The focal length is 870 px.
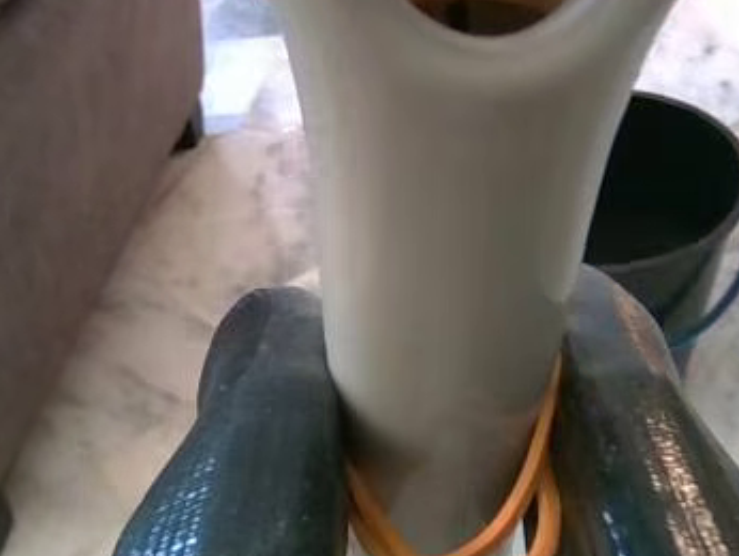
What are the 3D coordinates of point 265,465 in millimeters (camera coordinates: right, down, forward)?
(-7, 13, 62)

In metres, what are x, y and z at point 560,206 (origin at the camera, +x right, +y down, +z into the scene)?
(0.014, -0.005, 0.063)

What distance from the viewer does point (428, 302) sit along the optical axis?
0.212 feet

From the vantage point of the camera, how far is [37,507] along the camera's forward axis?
997mm

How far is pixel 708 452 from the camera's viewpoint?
2.61 inches

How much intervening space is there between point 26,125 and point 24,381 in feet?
0.896

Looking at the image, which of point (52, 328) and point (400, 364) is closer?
point (400, 364)

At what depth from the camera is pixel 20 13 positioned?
2.941ft

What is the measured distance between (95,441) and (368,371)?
1.055 meters

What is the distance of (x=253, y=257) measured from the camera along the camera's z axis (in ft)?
4.113

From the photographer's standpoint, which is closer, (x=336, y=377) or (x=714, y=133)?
(x=336, y=377)

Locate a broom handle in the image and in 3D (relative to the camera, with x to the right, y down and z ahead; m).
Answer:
(456,152), at (0.006, -0.008, 0.059)

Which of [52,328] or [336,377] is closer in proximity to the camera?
[336,377]

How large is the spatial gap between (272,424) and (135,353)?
3.714 ft

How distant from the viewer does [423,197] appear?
2.37 inches

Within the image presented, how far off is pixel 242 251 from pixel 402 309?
121.9 cm

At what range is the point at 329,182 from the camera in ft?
0.206

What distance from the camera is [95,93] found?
3.360 ft
